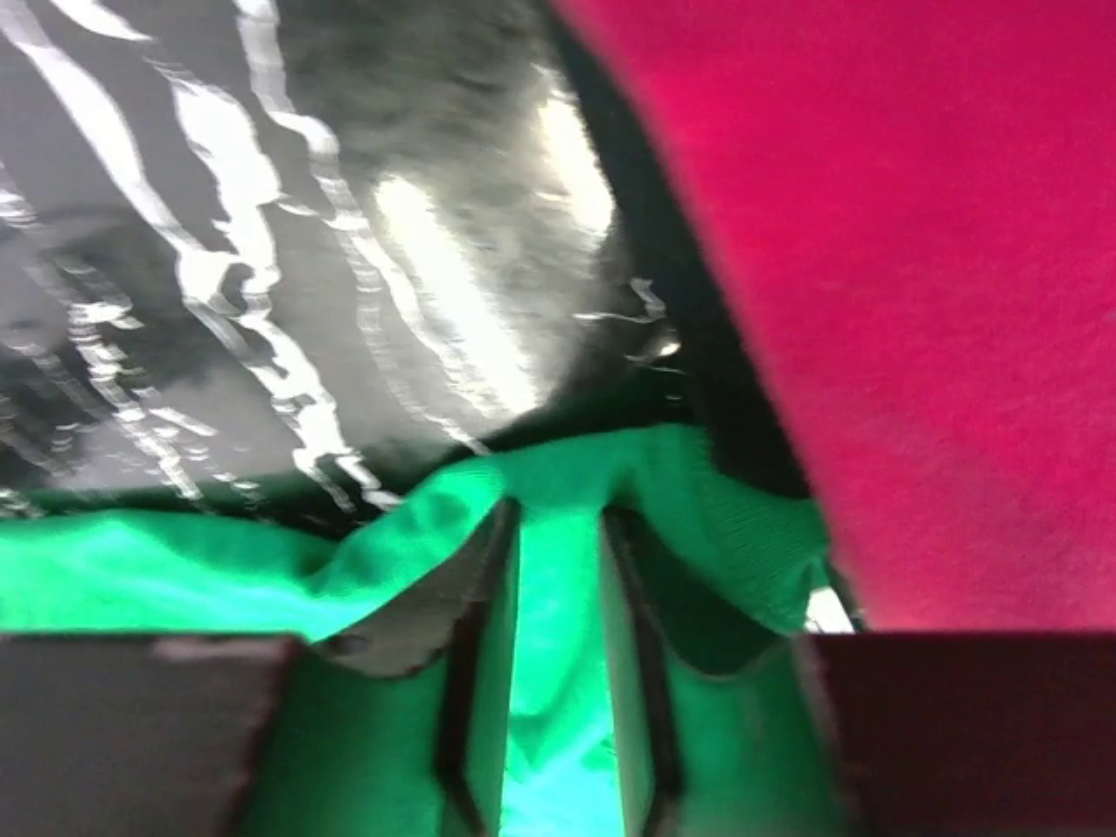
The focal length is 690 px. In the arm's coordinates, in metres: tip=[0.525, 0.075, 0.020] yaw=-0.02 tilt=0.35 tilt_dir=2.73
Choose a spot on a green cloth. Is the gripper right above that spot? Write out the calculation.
Green cloth: at (114, 571)
Going straight down, the gripper lands at: (556, 514)
Gap right in the picture ≈ -0.165 m
Gap up in the picture ≈ -0.083 m
Picture right, in the arm's axes = (cos(yaw), sin(yaw)) = (cos(-0.02), sin(-0.02)) = (1.000, -0.020)
Picture up, in the arm's axes = (-sin(yaw), cos(yaw)) = (0.020, 1.000)
Move = gap right × picture right + gap up × picture up = -0.165 × (1.000, -0.020) + (-0.083) × (0.020, 1.000) = (-0.167, -0.080) m
Goal = tip + move = (0.525, 0.075) + (-0.167, -0.080) = (0.358, -0.005) m
Length of the move = √((-0.167)² + (-0.080)²) = 0.185 m
Lined up (within 0.02 m)? 0.185 ≥ 0.02, so no
